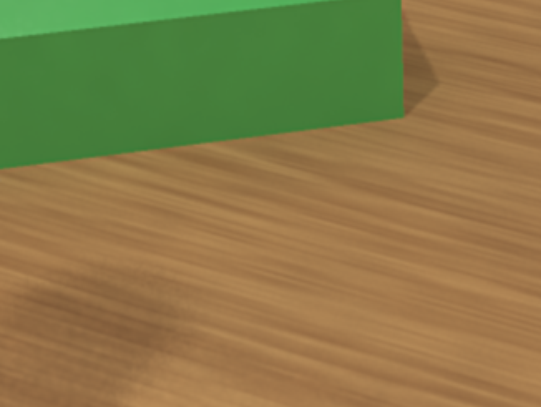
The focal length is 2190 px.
What's the length of the vector from the spot at column 253, row 386 to the spot at column 214, row 9?
A) 184 mm
B) 104 mm
B)
What's the length of the vector from the block seen at column 161, row 45 to the spot at column 520, row 391?
A) 246 mm
B) 484 mm
C) 952 mm
D) 125 mm
D)
What's the length of the vector from the spot at column 503, row 371 to the spot at column 73, row 14?
A) 643 mm
B) 135 mm
C) 228 mm
D) 382 mm
B)
What's the length of the vector from the spot at column 176, row 49 to the spot at column 254, row 68?
A) 40 mm
B) 19 mm
B)
Looking at this photo, what's the depth of the spot at column 503, row 371?
A) 203 mm
B) 96 mm
C) 46 mm
D) 427 mm
D)
Which sits further from the lens, the spot at column 73, row 14 or the spot at column 520, row 391?
A) the spot at column 520, row 391
B) the spot at column 73, row 14
B)
Report the depth value at the block seen at column 161, row 45.
A) 281 mm
B) 495 mm
B)
